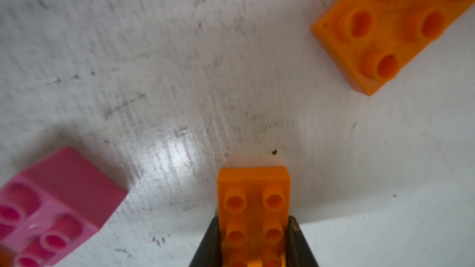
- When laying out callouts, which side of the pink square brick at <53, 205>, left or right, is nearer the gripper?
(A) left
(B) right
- B
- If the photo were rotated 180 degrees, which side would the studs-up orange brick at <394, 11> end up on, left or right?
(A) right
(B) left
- B
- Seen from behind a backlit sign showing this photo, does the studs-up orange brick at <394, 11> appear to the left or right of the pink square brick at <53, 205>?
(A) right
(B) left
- B
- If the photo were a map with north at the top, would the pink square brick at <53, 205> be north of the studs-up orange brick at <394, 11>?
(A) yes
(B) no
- B
